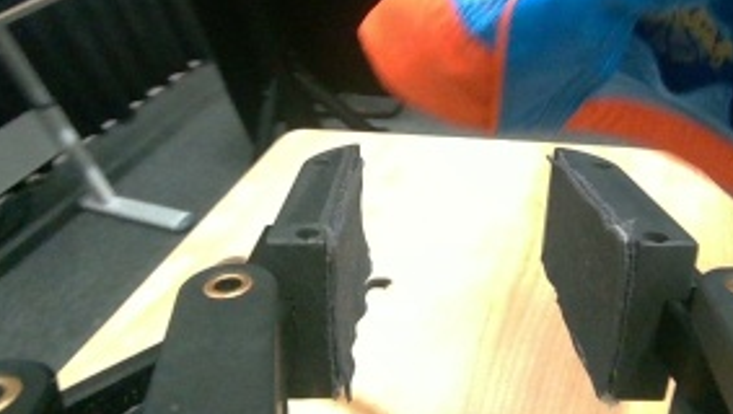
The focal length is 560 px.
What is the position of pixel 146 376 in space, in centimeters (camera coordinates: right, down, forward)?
(-2.6, 2.0, 7.0)

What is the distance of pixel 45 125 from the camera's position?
170.4 cm

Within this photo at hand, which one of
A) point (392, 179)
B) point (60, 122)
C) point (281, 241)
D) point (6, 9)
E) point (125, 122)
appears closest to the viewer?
point (281, 241)

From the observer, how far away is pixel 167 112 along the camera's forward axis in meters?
2.419

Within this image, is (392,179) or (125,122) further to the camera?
(125,122)

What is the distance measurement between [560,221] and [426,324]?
367 mm

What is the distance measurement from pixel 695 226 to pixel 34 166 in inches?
71.00

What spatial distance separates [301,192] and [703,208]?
48.0 centimetres

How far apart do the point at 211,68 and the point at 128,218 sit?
1109mm

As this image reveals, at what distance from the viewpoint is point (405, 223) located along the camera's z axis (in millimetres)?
556

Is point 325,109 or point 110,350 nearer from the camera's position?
point 110,350

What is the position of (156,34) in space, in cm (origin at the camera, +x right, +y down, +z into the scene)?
(-91.3, -75.4, 247.9)

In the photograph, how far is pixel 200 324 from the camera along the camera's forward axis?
0.217 ft

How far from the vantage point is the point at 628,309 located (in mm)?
77

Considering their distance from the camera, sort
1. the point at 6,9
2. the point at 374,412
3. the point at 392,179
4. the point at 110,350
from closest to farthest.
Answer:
the point at 374,412
the point at 110,350
the point at 392,179
the point at 6,9

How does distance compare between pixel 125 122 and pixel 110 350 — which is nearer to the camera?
pixel 110 350

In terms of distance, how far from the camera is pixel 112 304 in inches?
61.13

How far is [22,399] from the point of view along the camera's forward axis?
5.9 centimetres

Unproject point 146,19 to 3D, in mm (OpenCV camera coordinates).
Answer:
(-939, -806, 2427)

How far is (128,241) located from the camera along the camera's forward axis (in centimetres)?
175.5

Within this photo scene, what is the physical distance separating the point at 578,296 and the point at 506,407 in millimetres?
320

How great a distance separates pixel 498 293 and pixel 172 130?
6.729 ft

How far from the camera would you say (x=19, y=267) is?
180.2cm
